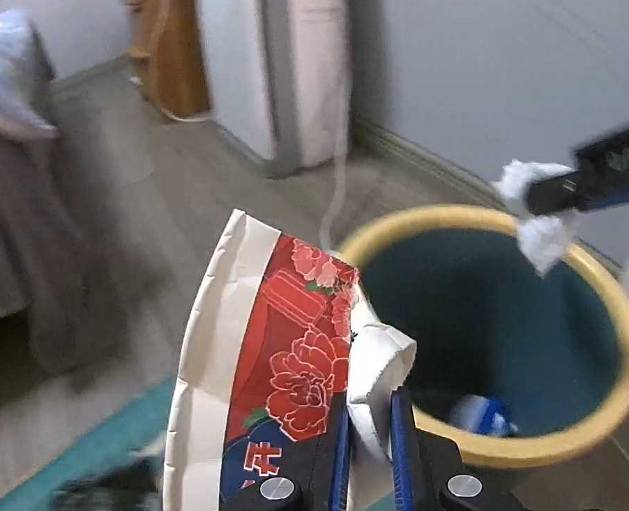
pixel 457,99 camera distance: 77.8 centimeters.
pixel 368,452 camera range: 11.2 centimeters.
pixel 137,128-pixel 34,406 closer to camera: Pixel 34,406.
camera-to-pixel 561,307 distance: 36.4 centimeters.
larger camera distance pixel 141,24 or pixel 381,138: Pixel 141,24.
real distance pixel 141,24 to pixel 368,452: 158.8 centimeters.
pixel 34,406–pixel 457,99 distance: 94.7 centimeters.
